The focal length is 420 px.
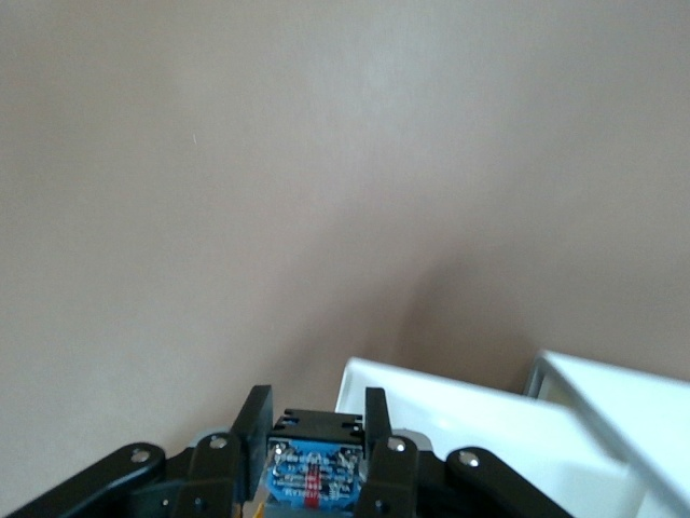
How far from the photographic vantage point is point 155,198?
344 millimetres

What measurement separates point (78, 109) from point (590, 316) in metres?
0.450

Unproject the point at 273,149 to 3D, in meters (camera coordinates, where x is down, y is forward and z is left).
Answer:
(-0.088, 0.332, 0.059)

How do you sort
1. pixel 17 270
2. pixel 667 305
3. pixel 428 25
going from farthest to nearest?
pixel 17 270
pixel 667 305
pixel 428 25

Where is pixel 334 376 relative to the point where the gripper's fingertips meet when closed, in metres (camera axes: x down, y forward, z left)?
(0.040, 0.198, 0.000)

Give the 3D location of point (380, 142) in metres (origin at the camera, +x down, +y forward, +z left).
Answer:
(-0.092, 0.325, -0.025)

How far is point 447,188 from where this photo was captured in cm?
32.8

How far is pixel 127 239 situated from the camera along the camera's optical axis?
0.352 m

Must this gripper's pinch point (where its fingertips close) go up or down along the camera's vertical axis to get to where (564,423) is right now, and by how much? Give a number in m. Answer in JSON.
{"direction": "down", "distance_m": 0.040}

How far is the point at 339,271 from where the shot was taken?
13.63 inches

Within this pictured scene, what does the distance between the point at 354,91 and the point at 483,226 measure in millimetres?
146

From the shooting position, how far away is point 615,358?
0.345m

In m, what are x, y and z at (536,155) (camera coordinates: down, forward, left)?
(-0.080, 0.319, -0.145)

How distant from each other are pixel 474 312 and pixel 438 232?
0.074 metres

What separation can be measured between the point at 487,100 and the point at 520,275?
0.457ft

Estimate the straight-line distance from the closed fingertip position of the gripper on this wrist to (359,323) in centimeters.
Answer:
19.0

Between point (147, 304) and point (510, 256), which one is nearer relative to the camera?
point (510, 256)

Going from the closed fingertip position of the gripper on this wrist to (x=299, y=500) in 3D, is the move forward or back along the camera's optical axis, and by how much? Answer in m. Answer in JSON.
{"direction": "back", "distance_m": 0.033}

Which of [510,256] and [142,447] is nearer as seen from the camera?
[142,447]

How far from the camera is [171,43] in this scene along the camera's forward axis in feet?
1.055

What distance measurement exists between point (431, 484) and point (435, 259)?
0.245 meters

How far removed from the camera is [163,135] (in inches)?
13.17

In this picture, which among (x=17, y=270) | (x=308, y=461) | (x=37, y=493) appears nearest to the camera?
(x=308, y=461)

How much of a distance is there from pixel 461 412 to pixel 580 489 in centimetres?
7.3

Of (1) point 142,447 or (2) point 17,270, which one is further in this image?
(2) point 17,270

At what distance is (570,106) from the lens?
1.019 ft

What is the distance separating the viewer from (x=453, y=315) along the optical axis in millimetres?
347
